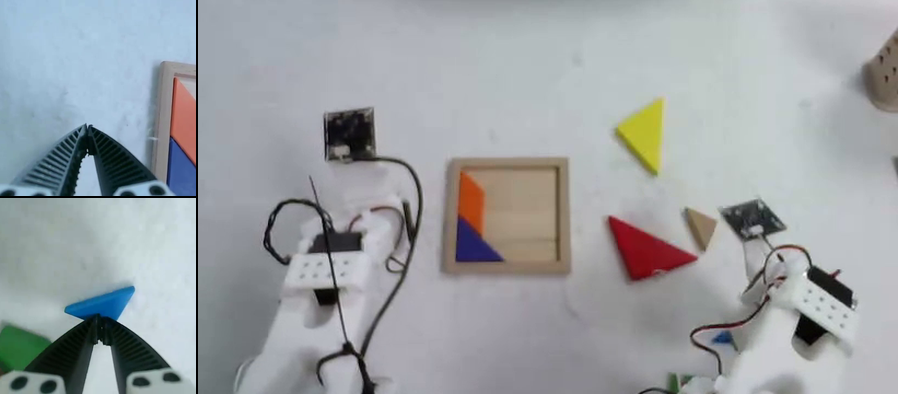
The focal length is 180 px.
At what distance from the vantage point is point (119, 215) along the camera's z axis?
98 mm

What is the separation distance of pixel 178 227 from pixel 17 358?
14.1 cm

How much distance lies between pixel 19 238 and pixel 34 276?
0.89 inches

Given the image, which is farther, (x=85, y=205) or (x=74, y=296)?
(x=74, y=296)

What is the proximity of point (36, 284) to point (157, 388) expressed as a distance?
9.0cm

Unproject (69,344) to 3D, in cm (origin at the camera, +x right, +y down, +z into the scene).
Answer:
(-1.5, 2.6, 9.9)

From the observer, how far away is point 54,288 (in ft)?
0.39

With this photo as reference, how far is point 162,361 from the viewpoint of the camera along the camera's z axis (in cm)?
8.4

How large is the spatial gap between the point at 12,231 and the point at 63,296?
0.153 ft

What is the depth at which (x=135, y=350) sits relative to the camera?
93 millimetres

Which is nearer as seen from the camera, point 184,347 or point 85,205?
point 85,205

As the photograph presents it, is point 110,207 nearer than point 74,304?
Yes

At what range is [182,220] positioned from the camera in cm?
9.6

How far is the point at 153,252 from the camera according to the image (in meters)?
0.10

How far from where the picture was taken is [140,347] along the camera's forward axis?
0.10 metres

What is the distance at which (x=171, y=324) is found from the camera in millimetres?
122

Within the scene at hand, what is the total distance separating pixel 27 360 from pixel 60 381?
3.05 inches

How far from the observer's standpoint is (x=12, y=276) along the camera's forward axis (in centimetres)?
11.8

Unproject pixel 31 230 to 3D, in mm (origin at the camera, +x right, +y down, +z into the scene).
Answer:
(-36, -36, 105)

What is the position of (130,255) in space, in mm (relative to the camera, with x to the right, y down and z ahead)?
(19, -24, 106)
